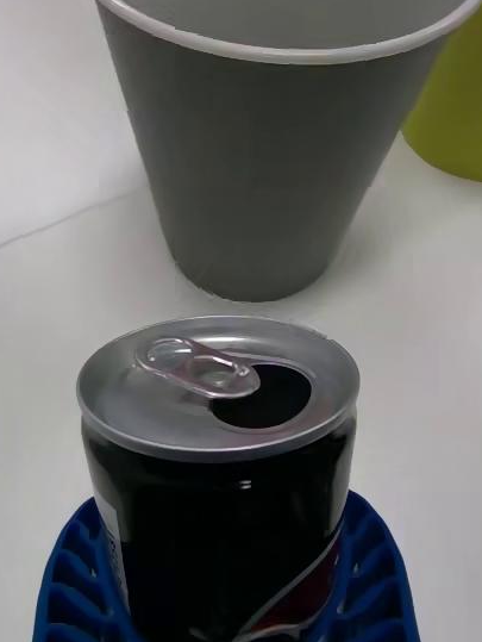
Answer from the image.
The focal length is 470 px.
Measured from the camera, pixel (8, 448) is 12.8 inches away.
Pixel (304, 123) and pixel (315, 189) sit about 2.1 inches from each other.
From pixel (216, 200) to pixel (462, 87) it is 10.4 inches.
From where the picture was taken, pixel (38, 186) is about 17.5 inches away.
Of pixel (462, 87) and pixel (304, 123), the lower depth value goes to pixel (304, 123).
